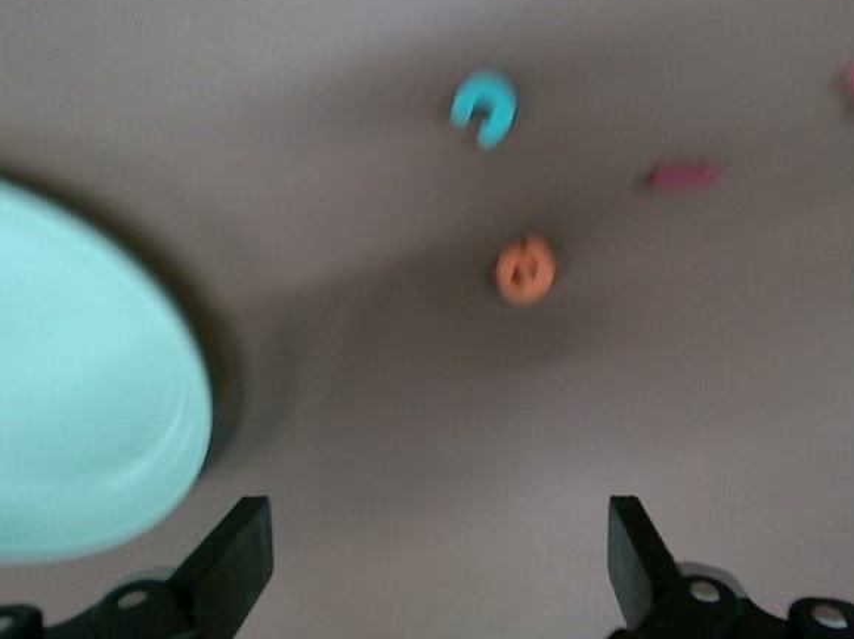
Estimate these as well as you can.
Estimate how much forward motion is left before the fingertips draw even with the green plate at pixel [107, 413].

around 11.3 centimeters

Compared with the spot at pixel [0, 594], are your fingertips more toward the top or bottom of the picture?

top

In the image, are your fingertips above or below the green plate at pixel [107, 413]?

below

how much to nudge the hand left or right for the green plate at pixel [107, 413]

left: 17.1 centimeters

